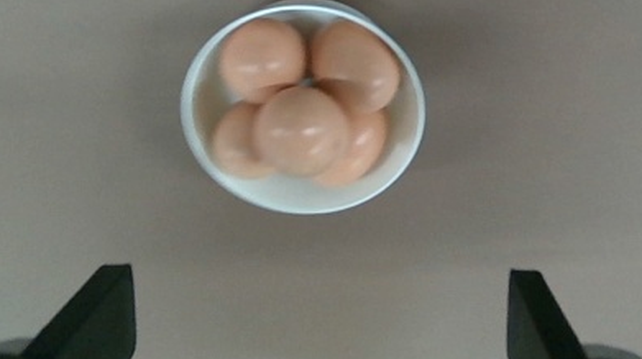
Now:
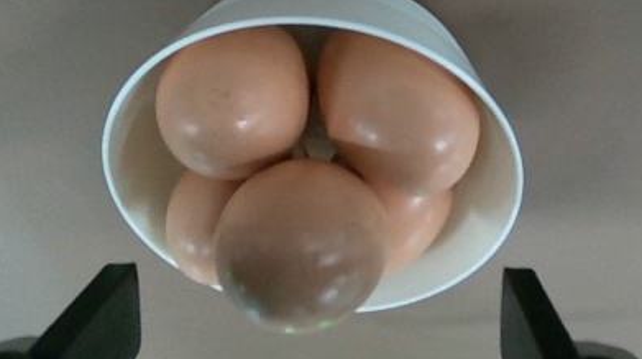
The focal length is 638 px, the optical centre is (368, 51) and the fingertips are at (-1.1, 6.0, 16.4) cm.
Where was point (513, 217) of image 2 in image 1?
[419, 137]
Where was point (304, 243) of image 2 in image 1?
[301, 122]
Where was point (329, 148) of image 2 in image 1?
[315, 83]
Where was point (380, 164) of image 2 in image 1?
[342, 88]
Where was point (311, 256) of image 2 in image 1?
[302, 129]
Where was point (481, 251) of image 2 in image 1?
[400, 164]
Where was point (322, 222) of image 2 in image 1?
[310, 112]
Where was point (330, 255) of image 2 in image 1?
[314, 128]
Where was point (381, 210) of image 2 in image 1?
[342, 114]
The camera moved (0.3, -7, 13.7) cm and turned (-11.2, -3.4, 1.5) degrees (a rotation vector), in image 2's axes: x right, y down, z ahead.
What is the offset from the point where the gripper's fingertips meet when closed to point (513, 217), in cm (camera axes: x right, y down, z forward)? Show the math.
In image 1: (419, 137)
Lens distortion: small
Without the rotation = (419, 137) rotated by (11.2, 3.4, -1.5) degrees = (458, 10)
Parallax in y = 10 − 217 = -207 px
Pixels from centre = 10 − 51 = -41 px
Depth = (focal length × move down − pixels from centre × move ahead) ÷ parallax = (638 × (-7) − (-41) × 13.7) ÷ (-207) = (-4466 − (-561.7)) ÷ (-207) = -3904.3 ÷ (-207) = 18.9 cm
Right of the camera = (x − centre x) × depth ÷ focal length = (513 − 368) × 18.9 ÷ 638 = 4.3 cm
Down from the camera = (y − centre y) × depth ÷ focal length = (217 − 51) × 18.9 ÷ 638 = 4.9 cm
Offset = (right, down, depth) − fingertips = (4.3, 4.9, 18.9) − (-1.1, 6.0, 16.4) = (5.4, -1.1, 2.5) cm
If I closed now, would that point be between the fingertips? no
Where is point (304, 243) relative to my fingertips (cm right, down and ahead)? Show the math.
In image 1: (301, 122)
Lens distortion: small
Without the rotation = (301, 122) rotated by (11.2, 3.4, -1.5) degrees = (340, -2)
Parallax in y = -2 − 243 = -245 px
Pixels from centre = -2 − 51 = -53 px
Depth = (focal length × move down − pixels from centre × move ahead) ÷ parallax = (638 × (-7) − (-53) × 13.7) ÷ (-245) = (-4466 − (-726.1)) ÷ (-245) = -3739.9 ÷ (-245) = 15.3 cm
Right of the camera = (x − centre x) × depth ÷ focal length = (304 − 368) × 15.3 ÷ 638 = -1.5 cm
Down from the camera = (y − centre y) × depth ÷ focal length = (243 − 51) × 15.3 ÷ 638 = 4.6 cm
Offset = (right, down, depth) − fingertips = (-1.5, 4.6, 15.3) − (-1.1, 6.0, 16.4) = (-0.4, -1.4, -1.1) cm
If I closed now, would that point be between the fingertips? maybe
